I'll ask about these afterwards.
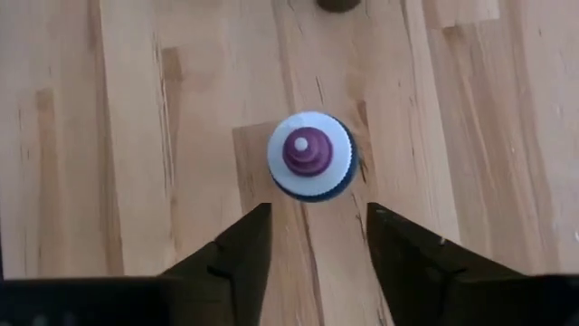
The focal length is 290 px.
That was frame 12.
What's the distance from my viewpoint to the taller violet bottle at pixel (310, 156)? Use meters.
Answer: 0.086 m
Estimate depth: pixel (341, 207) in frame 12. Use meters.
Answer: 0.184 m
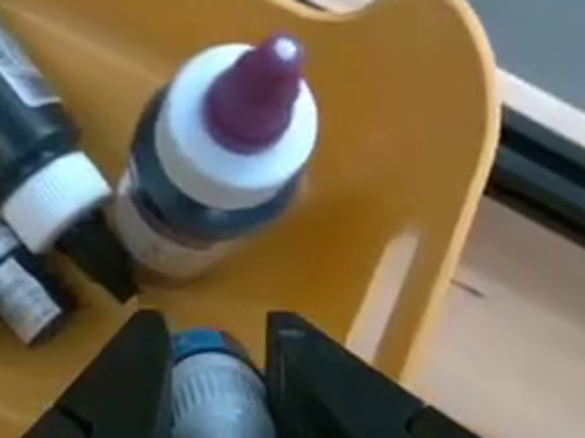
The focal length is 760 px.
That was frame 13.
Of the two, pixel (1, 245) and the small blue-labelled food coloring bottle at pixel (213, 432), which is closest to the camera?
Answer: the small blue-labelled food coloring bottle at pixel (213, 432)
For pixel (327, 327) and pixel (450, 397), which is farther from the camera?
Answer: pixel (450, 397)
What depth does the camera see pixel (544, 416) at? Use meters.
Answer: 0.244 m
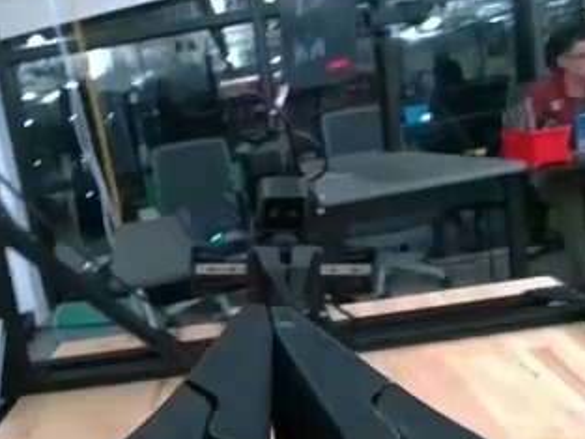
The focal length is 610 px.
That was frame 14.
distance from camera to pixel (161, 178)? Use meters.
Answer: 3.358 m
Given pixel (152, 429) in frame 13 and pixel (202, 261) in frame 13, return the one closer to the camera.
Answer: pixel (152, 429) in frame 13
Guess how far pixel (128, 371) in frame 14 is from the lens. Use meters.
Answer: 0.750 m
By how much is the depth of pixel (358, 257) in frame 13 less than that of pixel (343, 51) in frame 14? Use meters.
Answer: 1.036 m
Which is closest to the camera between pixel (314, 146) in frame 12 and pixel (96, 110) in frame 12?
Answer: pixel (314, 146) in frame 12
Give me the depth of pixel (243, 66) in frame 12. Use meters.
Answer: 0.196 m
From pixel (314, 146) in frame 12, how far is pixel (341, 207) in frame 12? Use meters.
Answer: 0.106 m
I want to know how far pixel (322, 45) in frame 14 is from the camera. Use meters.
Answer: 1.330 m
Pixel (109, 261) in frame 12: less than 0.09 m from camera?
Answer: no
